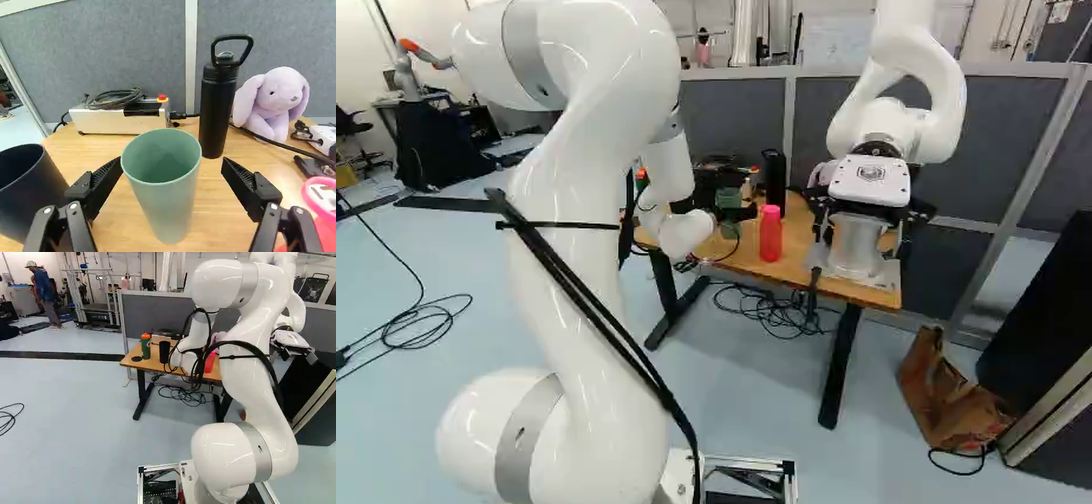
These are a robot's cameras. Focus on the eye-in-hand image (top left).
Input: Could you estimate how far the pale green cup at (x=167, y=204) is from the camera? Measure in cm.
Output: 12 centimetres
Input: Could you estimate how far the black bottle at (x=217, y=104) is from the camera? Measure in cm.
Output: 25 centimetres
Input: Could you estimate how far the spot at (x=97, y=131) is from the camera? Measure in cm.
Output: 44 centimetres
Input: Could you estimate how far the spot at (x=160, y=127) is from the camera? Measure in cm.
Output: 42 centimetres
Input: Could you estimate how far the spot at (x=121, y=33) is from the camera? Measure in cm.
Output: 46 centimetres
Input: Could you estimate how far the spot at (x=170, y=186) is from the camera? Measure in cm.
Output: 10 centimetres
